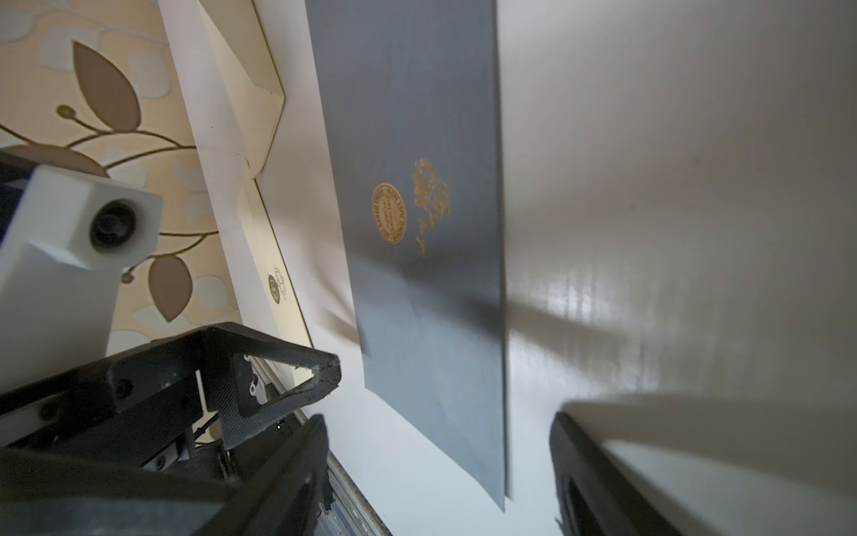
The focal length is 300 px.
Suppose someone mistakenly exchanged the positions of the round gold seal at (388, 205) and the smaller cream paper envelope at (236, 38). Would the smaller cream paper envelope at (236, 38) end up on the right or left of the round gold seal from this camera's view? right
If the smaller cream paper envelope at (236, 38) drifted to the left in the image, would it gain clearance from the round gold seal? yes
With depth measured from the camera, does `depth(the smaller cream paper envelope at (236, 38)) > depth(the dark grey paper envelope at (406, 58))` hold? yes
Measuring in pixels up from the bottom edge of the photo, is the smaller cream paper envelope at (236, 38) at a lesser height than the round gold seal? no
